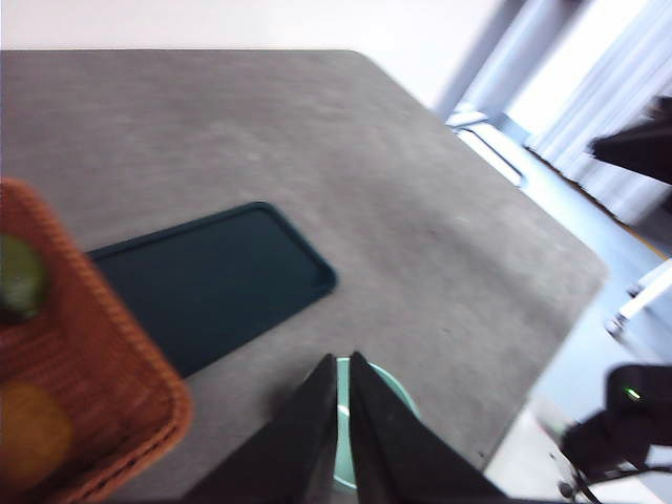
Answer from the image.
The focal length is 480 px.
Tell me how to nudge the arm so it's aiming right at the rounded orange-brown fruit. Report lengths in centimetres. Return JSON. Count right and up as positive.
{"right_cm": -20.5, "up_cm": -14.9}

How much left-right adjustment before the fingers are lined up with the brown wicker basket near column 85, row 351 in centimetres? Return JSON. Use signs: + is right.
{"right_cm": -21.3}

What's the along-axis gap between the gripper tips and the brown wicker basket in centimetres? Return JSON.
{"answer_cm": 23.6}

